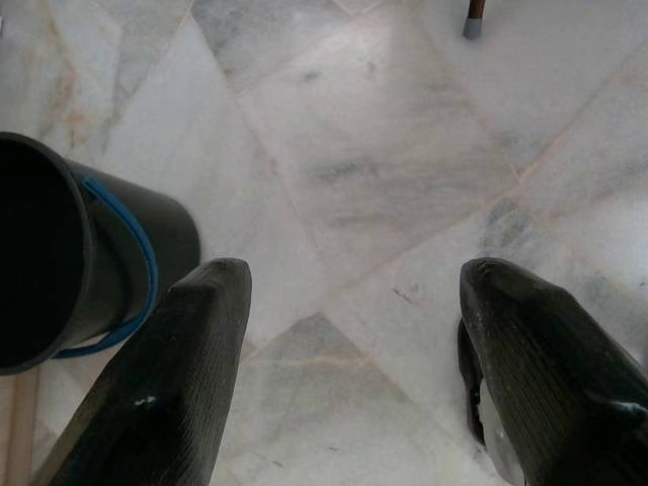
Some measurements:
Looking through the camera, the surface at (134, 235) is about 52.6 cm away.
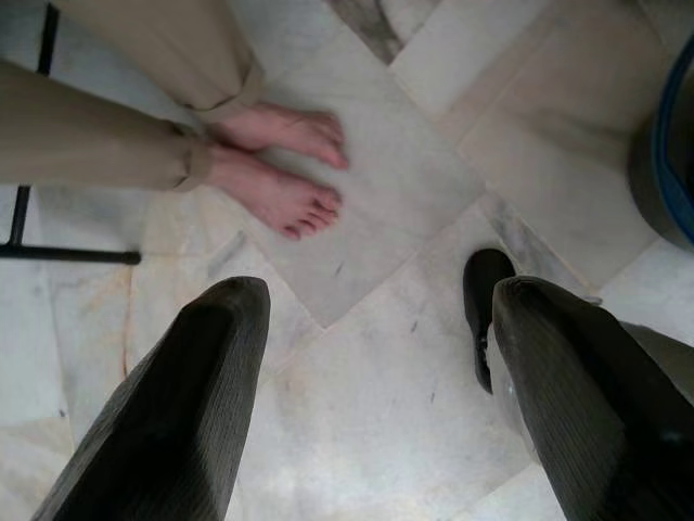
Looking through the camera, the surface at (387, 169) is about 64.8 cm away.
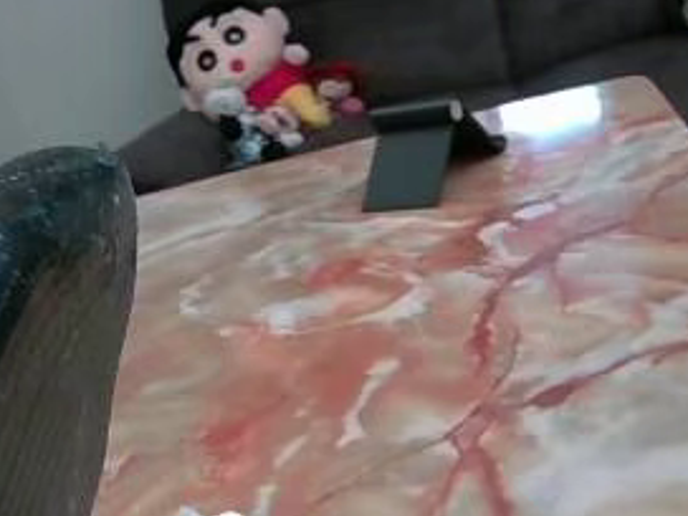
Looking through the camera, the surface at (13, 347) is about 6.5 cm away.
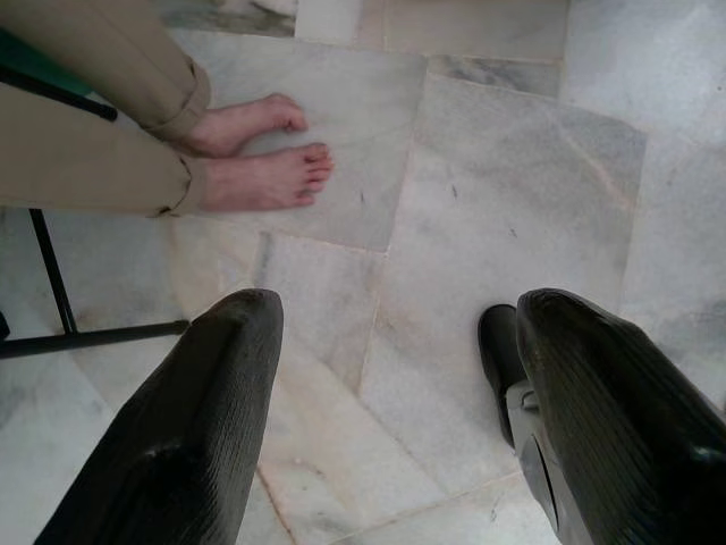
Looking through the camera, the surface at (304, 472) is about 69.2 cm away.
